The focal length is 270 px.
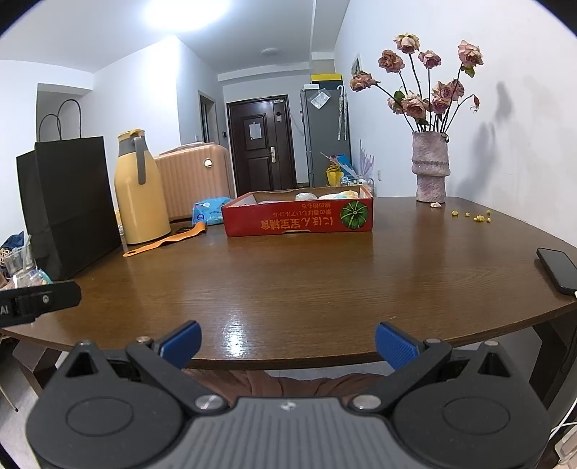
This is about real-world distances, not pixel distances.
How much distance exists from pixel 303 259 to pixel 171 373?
37.3cm

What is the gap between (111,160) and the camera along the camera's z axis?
106.70 inches

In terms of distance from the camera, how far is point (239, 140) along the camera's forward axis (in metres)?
4.70

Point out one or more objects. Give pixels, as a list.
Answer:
- black phone (557, 271)

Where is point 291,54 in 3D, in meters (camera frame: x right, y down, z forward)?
(0.026, -3.345, 3.413)

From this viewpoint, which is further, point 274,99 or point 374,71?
point 274,99

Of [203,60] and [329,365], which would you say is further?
[203,60]

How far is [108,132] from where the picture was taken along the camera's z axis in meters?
2.58

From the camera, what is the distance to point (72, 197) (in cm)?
47.0

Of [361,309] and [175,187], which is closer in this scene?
[361,309]

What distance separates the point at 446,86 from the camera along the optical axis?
1.820 feet

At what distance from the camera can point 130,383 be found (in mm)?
56

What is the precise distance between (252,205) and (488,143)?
79.5cm

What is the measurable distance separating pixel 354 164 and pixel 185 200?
8.381 ft

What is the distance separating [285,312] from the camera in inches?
11.67

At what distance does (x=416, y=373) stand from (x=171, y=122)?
3.31m

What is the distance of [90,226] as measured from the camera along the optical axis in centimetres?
54.0

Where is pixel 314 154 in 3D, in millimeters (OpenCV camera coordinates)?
(307, -1322, 3162)
